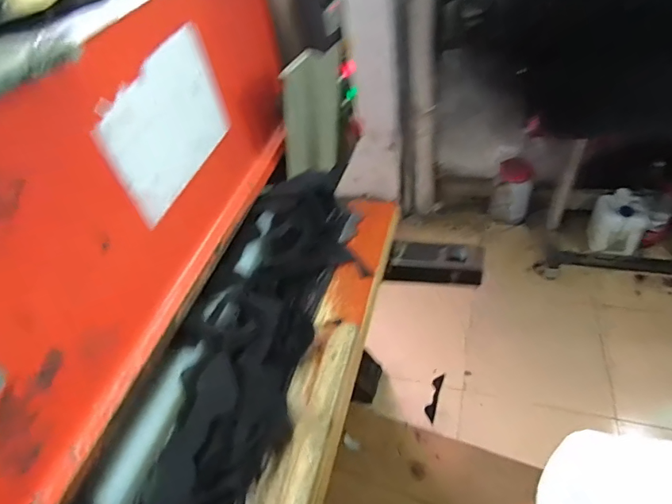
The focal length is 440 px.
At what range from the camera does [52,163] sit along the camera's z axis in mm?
455

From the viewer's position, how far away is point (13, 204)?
0.411m

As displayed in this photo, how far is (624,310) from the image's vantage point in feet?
5.791

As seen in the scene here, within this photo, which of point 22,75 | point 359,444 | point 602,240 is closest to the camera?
point 22,75

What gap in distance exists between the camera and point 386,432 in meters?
1.407

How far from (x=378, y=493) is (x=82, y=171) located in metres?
1.225

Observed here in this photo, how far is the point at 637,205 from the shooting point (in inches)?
75.17

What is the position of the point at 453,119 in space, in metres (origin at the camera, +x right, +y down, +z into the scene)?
(0.545, -0.613, 2.098)

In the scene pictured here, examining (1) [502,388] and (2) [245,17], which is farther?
(1) [502,388]

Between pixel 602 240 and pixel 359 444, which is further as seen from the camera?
pixel 602 240

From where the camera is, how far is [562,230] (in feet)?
6.815

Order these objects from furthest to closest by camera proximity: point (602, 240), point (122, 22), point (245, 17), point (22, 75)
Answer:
point (602, 240) → point (245, 17) → point (122, 22) → point (22, 75)

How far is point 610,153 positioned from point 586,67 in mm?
394

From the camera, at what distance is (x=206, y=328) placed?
666 millimetres

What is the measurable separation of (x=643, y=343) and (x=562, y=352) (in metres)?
0.278

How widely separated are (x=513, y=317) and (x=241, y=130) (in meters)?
1.456

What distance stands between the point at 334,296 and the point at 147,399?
0.302 meters

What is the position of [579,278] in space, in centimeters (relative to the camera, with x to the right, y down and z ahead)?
(103.8, 11.4, 190.0)

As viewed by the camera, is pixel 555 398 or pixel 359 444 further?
pixel 555 398

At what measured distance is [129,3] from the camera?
60.0 centimetres

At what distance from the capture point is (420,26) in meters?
1.736

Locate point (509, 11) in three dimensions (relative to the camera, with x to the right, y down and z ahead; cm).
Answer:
(67.1, -92.8, 176.7)

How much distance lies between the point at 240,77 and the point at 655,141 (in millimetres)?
1774
